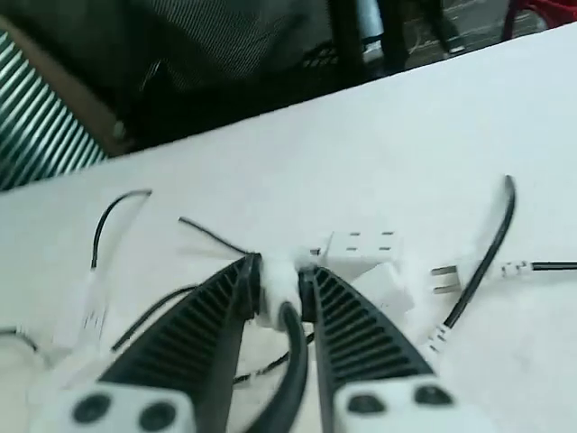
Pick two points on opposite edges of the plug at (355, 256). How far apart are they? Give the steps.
Real span ≈ 5.0 cm
Endpoints: (323, 256), (398, 256)
Span in pixels = 398 - 323 = 75 px
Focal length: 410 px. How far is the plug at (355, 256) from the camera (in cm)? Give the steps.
Depth = focal length * real span / span in pixels = 410 * 5.0 / 75 = 27.3 cm
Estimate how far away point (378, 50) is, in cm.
60.8
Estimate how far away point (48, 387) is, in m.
0.31
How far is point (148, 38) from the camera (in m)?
0.55
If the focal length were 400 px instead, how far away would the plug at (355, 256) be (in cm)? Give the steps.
Depth = focal length * real span / span in pixels = 400 * 5.0 / 75 = 26.7 cm
